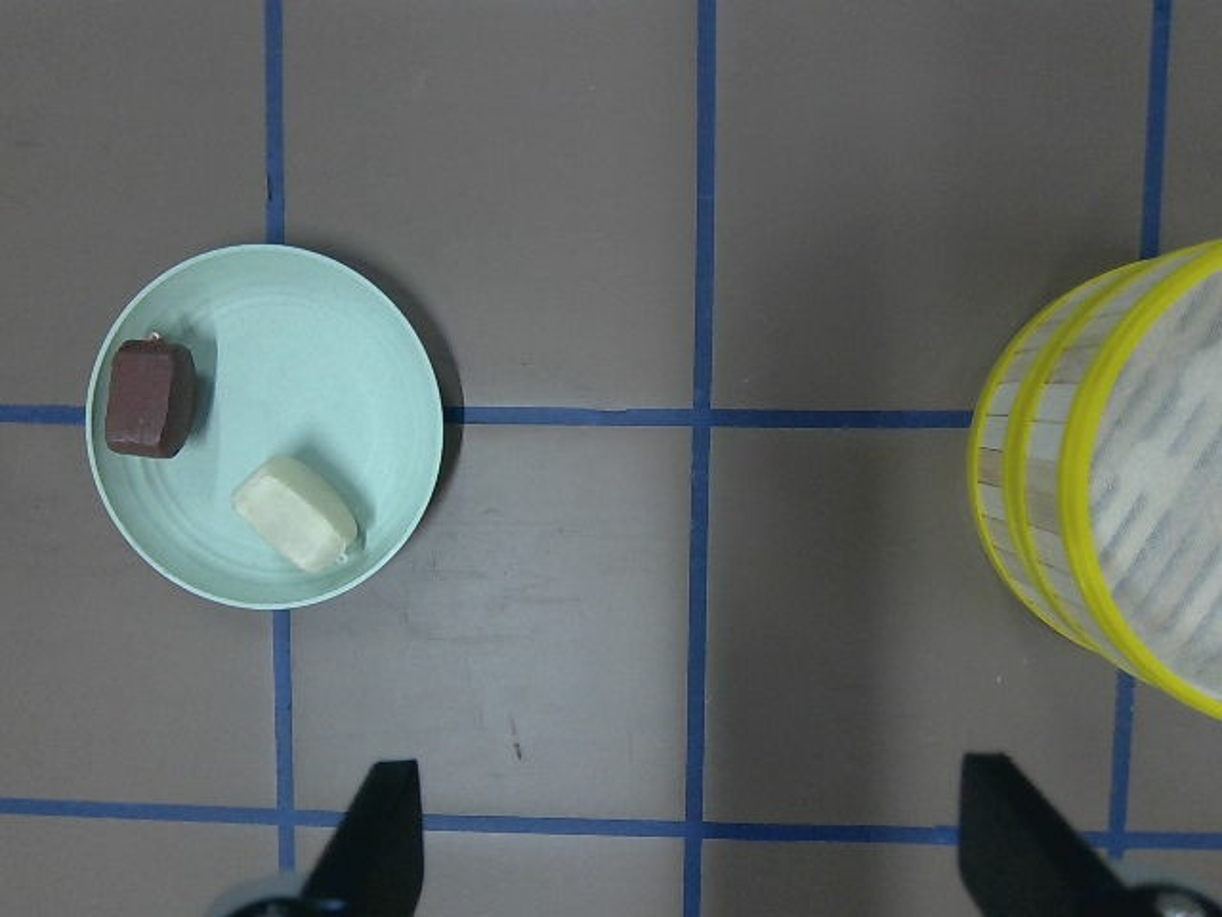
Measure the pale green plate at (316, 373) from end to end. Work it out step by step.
Actual span ≈ 19.9 cm
Opposite edges: (264, 245), (264, 608)
Span in pixels = 608 - 245 = 363 px
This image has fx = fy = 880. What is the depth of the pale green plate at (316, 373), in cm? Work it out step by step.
Depth = focal length × actual span / span in pixels = 880 × 19.9 / 363 = 48.2 cm
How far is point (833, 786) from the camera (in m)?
0.505
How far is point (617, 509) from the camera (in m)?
0.501
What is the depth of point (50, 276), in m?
0.507
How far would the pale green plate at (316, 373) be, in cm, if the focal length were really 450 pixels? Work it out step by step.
Depth = focal length × actual span / span in pixels = 450 × 19.9 / 363 = 24.7 cm
